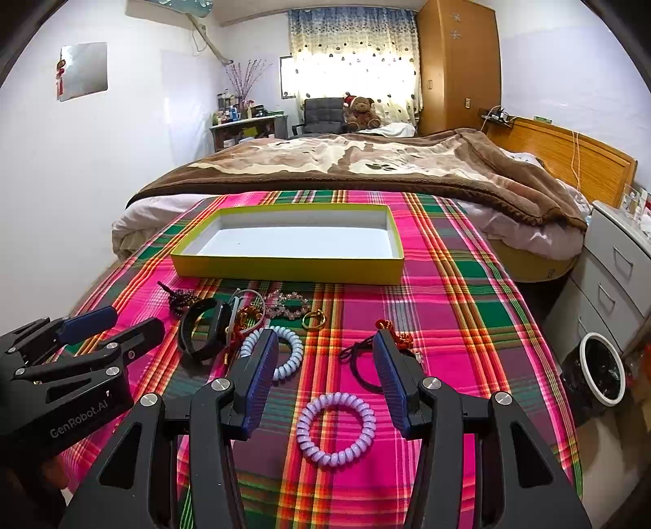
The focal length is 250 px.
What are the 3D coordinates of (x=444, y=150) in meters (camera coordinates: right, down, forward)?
(0.789, -0.799, 1.360)

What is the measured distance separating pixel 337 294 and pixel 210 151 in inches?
102.43

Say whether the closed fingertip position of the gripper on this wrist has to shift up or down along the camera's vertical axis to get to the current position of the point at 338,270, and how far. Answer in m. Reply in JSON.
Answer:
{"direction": "up", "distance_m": 0.039}

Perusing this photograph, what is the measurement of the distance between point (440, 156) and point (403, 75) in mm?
1572

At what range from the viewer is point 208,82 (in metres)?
1.844

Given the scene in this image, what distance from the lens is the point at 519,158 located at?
100.3cm

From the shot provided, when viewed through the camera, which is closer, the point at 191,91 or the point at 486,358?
the point at 486,358

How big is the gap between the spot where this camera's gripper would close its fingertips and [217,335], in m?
0.107

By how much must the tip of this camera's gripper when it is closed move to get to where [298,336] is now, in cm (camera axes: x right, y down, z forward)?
(-2.3, 1.9, 8.6)

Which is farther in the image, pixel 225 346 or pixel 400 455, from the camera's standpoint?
pixel 225 346

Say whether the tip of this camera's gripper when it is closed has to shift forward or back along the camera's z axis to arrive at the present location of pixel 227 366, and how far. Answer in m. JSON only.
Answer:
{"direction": "forward", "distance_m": 0.059}

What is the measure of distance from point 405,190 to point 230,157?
0.871 m

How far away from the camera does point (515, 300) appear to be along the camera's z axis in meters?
0.226

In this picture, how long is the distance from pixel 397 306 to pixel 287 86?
2.891m

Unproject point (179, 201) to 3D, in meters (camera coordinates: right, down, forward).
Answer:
(-0.443, -0.220, 0.657)

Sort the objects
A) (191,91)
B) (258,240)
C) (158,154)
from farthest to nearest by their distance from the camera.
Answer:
1. (191,91)
2. (158,154)
3. (258,240)

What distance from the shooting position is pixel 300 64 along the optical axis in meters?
2.010

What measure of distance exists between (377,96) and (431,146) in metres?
1.223

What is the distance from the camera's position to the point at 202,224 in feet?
1.143

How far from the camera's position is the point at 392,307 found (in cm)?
23.9

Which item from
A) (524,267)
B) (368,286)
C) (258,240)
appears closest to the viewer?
(368,286)

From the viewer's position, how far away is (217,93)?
207.3cm

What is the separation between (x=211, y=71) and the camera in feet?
5.958

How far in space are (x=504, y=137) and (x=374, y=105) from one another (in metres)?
1.428

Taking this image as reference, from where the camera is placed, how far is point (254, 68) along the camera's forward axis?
2.038m

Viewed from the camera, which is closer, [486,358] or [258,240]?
[486,358]

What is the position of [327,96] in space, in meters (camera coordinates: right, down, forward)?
(0.041, -1.910, 2.228)
